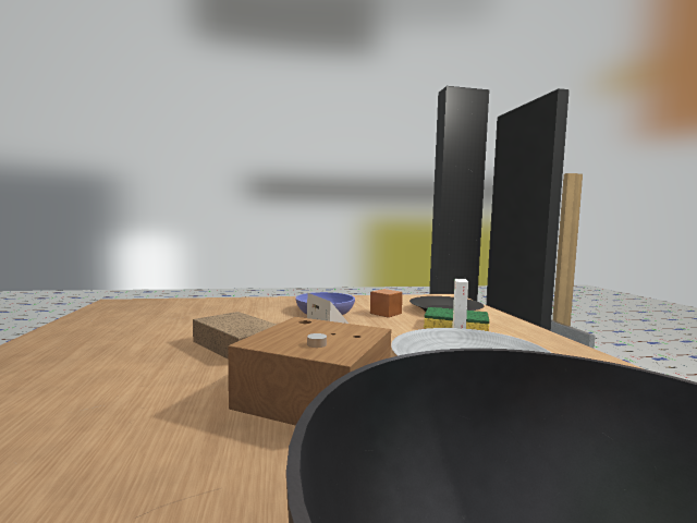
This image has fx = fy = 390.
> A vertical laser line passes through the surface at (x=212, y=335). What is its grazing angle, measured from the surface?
1 degree
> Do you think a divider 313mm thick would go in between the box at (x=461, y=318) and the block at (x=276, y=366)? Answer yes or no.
no
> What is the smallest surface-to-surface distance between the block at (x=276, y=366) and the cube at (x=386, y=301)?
297mm
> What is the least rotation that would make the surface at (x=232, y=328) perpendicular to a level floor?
89 degrees
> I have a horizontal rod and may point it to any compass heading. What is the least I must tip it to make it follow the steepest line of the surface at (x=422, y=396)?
79 degrees
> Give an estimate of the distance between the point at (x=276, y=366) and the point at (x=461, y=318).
372mm
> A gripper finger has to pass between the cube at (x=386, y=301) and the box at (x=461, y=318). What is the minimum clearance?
139mm
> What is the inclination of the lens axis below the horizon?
6 degrees
